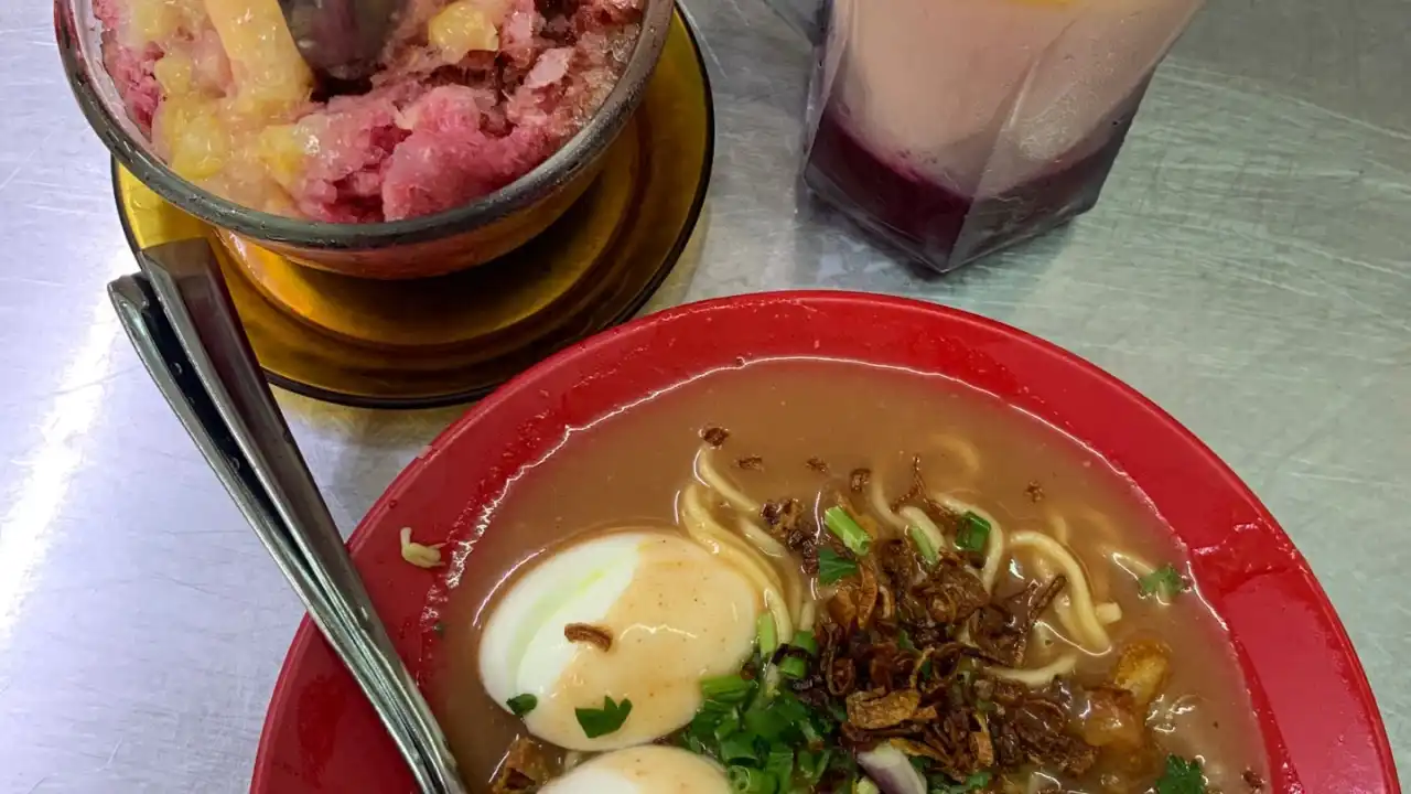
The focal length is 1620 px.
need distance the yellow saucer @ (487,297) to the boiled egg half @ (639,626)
0.092 metres
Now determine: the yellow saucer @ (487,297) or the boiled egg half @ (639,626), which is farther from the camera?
the yellow saucer
